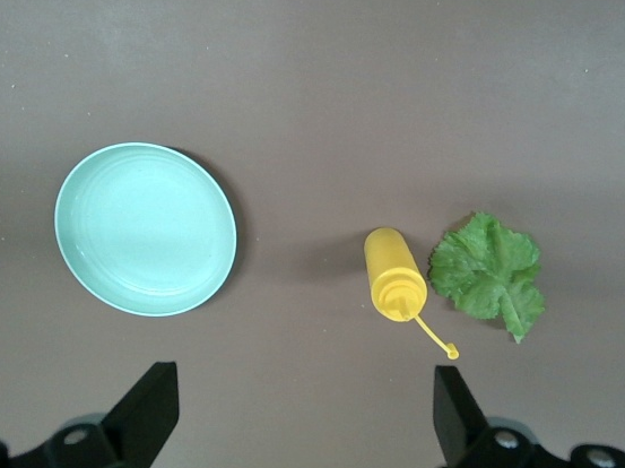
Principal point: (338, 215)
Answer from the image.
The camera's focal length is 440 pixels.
Prompt: In metres, what are the coordinates of the yellow squeeze bottle in a camera-aligned frame (x right, y up, z forward) whose origin is the gripper's fingertip point?
Response: (0.058, 0.010, 0.205)

Prompt: Quick one: the ruffled green lettuce leaf relative to the gripper fingertips, in metres, axes x right, y up, z forward?
Response: (0.182, -0.008, 0.338)

